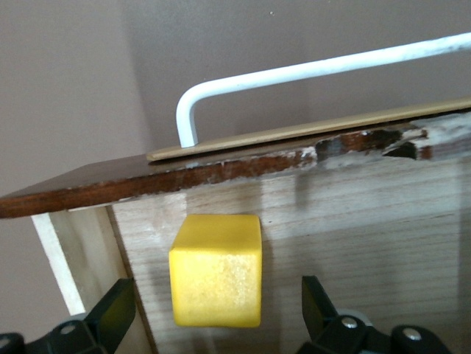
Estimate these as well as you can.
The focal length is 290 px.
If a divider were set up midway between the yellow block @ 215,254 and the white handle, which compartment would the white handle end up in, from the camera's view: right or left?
Right.
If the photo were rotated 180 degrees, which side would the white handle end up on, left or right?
Left.
